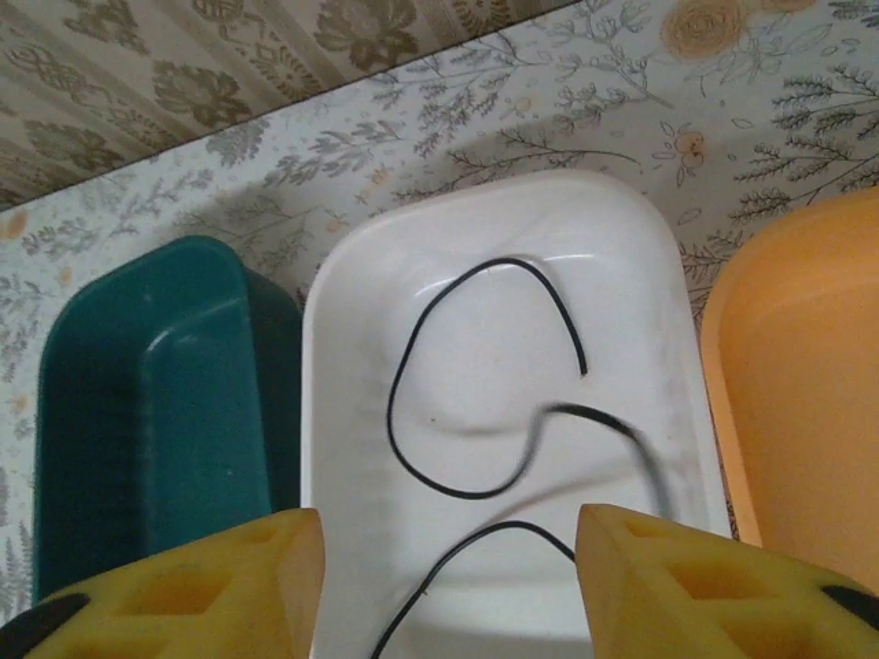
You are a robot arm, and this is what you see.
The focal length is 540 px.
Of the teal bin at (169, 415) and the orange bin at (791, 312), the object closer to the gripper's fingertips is the orange bin.
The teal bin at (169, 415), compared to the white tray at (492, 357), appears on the left side in the image.
